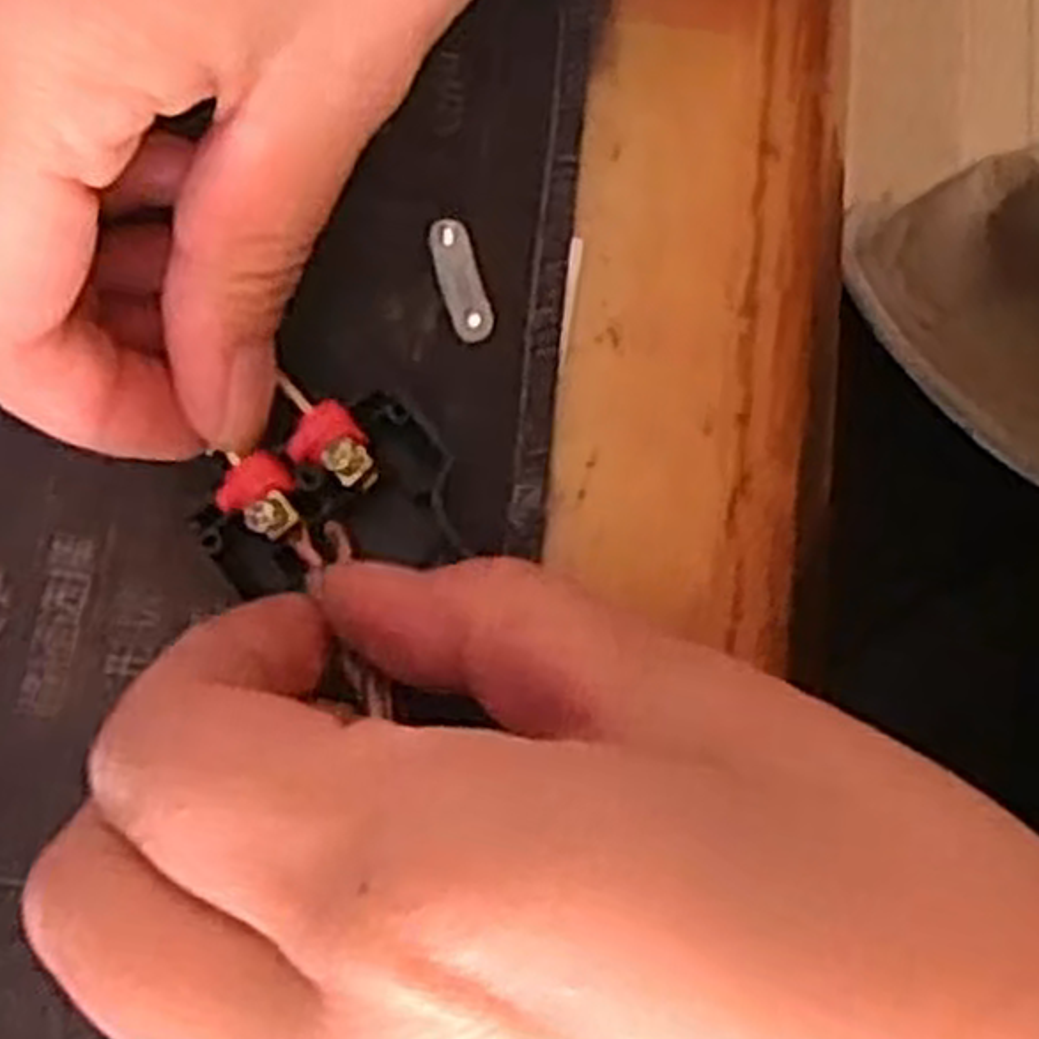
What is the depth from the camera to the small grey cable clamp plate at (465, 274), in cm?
22.8
